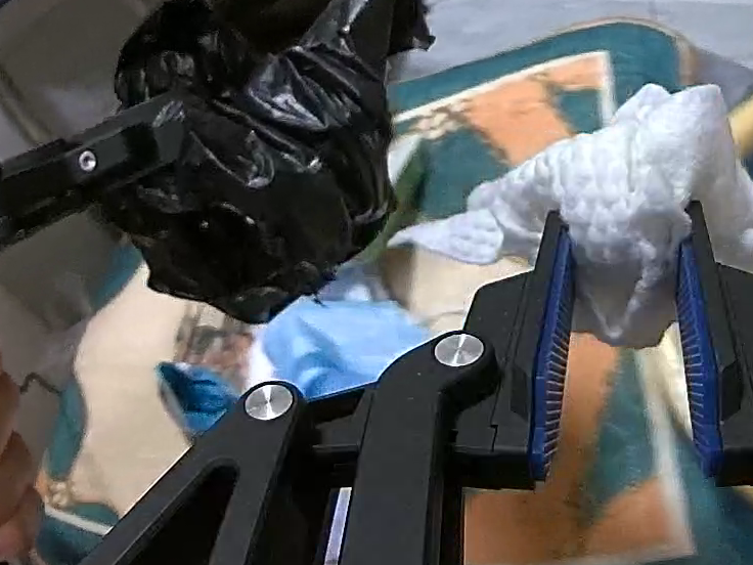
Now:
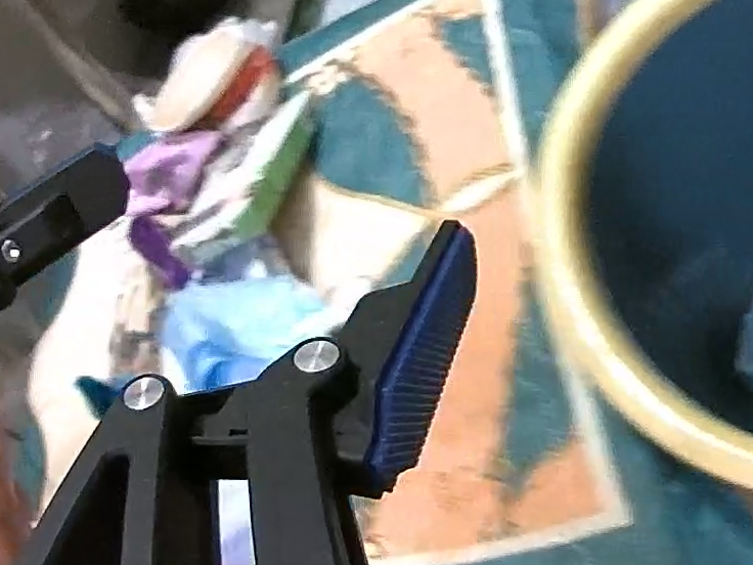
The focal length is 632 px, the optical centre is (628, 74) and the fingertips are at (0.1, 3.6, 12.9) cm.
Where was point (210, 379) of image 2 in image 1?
[315, 386]
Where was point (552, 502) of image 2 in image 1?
[625, 531]
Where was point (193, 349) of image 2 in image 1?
[301, 359]
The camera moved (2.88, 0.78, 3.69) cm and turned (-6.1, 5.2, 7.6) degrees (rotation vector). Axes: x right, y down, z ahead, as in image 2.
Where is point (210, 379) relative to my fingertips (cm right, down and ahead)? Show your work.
In image 1: (315, 386)
Lens distortion: too large to triangulate
Estimated depth ≈ 19.6 cm
Right of the camera ≈ -17.3 cm
Down from the camera ≈ 12.6 cm
Offset = (right, down, depth) - fingertips = (-17.3, 12.6, 19.6) - (0.1, 3.6, 12.9) = (-17.4, 9.0, 6.7) cm
Between the fingers? no
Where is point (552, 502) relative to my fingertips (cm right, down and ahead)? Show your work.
In image 1: (625, 531)
Lens distortion: too large to triangulate
Estimated depth ≈ 18.5 cm
Right of the camera ≈ -2.7 cm
Down from the camera ≈ 15.1 cm
Offset = (right, down, depth) - fingertips = (-2.7, 15.1, 18.5) - (0.1, 3.6, 12.9) = (-2.8, 11.5, 5.6) cm
Between the fingers? no
